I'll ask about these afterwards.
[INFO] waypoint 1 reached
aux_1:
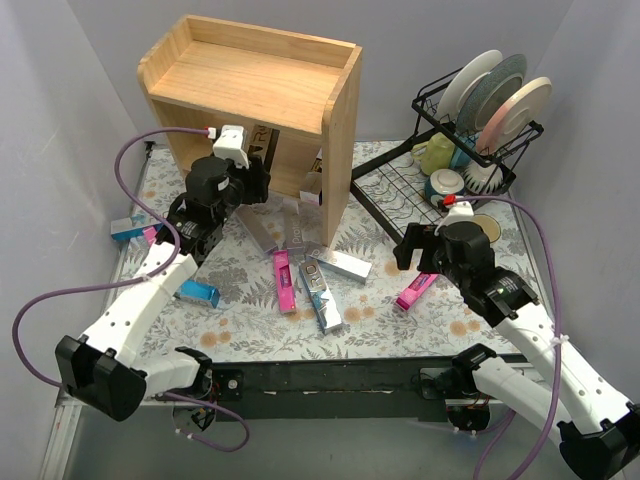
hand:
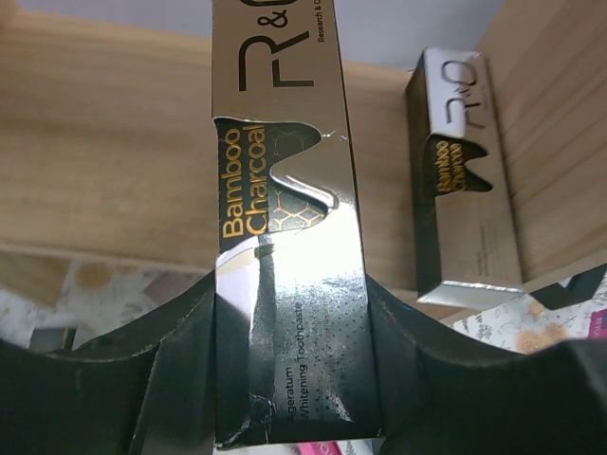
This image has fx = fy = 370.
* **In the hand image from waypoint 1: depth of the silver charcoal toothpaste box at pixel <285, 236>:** 4.6 in
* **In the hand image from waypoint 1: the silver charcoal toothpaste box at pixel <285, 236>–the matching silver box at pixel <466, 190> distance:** 6.0 in
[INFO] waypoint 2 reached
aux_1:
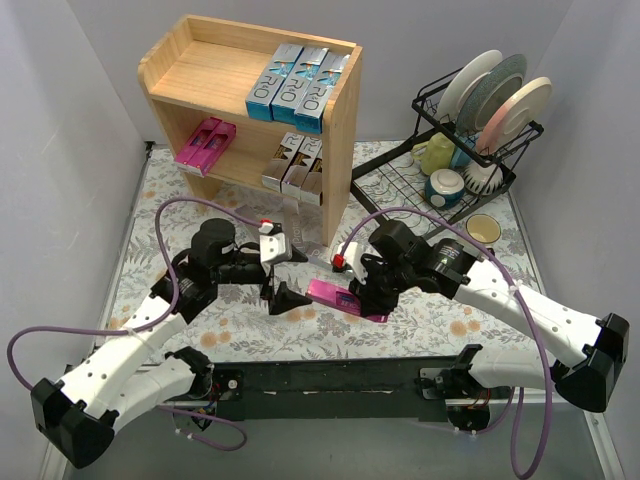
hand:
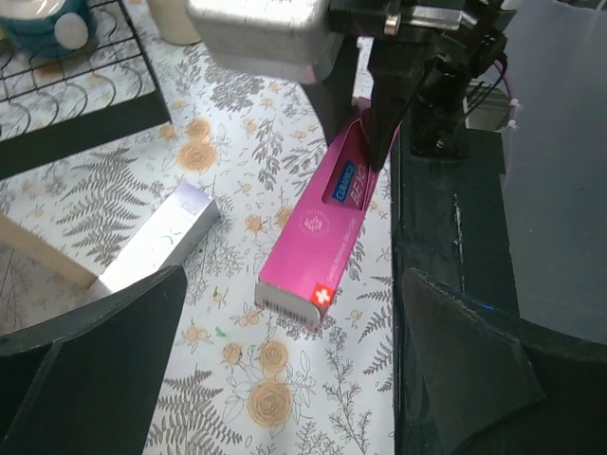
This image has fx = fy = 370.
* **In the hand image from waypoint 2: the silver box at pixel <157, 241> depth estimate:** 14.3 in
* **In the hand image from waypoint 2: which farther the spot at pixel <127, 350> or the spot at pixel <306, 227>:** The spot at pixel <306, 227>
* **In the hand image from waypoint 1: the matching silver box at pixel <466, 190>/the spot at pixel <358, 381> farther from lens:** The matching silver box at pixel <466, 190>
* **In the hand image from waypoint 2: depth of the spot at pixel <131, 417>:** 4.1 in
